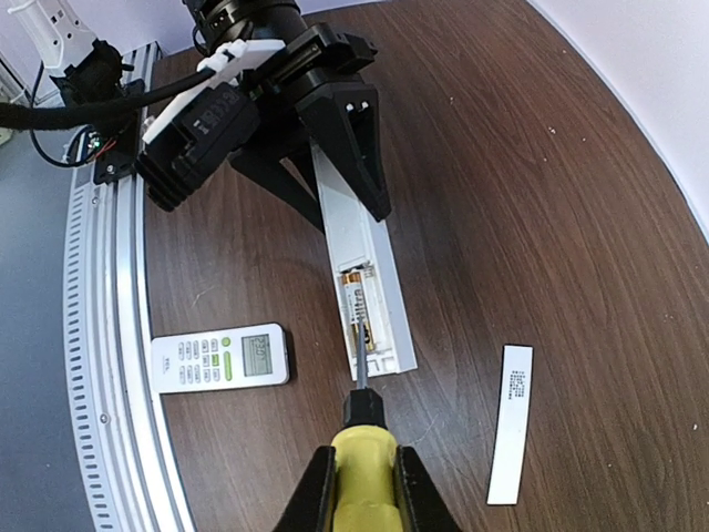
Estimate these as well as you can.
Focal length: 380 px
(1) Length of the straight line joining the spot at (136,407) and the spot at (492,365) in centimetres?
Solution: About 35.4 cm apart.
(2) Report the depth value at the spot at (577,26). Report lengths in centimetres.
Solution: Depth: 50.7 cm.
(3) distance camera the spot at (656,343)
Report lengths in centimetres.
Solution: Maybe 32.5 cm.
